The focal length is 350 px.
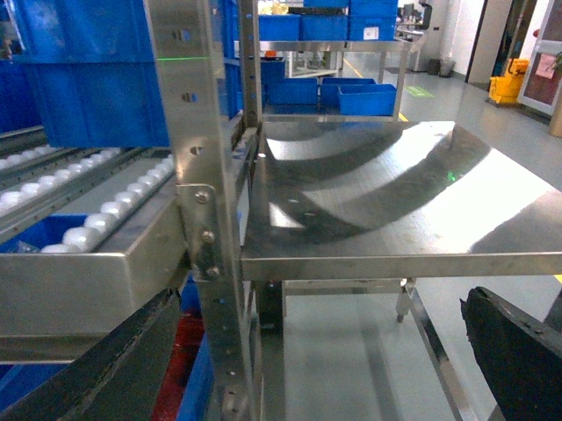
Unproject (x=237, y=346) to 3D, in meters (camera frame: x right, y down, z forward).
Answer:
(-0.069, 0.177, 0.485)

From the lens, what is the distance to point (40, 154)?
681mm

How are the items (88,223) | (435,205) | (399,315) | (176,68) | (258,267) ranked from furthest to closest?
(399,315)
(435,205)
(258,267)
(88,223)
(176,68)

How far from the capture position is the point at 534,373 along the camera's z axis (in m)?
0.075

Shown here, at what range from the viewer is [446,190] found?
0.627 m

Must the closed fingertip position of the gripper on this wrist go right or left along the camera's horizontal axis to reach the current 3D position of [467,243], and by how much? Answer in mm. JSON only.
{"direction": "right", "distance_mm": 239}

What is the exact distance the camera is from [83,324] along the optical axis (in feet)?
0.846

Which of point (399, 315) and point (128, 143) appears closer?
point (128, 143)

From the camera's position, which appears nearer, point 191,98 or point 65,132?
point 191,98

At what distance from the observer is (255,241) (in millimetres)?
491

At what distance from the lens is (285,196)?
60.9 cm

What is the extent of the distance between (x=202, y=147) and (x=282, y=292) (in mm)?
996

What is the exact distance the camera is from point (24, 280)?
0.244 m

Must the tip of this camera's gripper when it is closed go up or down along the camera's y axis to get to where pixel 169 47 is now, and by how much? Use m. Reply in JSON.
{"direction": "up", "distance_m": 0.159}

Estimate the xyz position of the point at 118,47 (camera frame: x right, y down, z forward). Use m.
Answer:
(-0.300, -0.304, 0.625)

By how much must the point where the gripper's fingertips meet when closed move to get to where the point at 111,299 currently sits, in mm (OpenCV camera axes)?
(-135, 36, 151)

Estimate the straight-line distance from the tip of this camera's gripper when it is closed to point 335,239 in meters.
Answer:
0.399

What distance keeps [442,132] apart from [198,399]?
82.8cm

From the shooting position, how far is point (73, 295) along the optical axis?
0.249 meters

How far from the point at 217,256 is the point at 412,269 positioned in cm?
25.4

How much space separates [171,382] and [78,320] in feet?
1.704

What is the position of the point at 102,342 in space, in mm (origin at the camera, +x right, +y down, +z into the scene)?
(-39, 26, 75)

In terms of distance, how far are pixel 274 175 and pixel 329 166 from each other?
12.5cm

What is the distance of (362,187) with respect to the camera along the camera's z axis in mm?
640

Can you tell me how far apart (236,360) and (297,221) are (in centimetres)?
21.9

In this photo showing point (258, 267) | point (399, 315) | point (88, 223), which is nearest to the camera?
point (88, 223)

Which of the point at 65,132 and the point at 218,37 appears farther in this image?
the point at 65,132
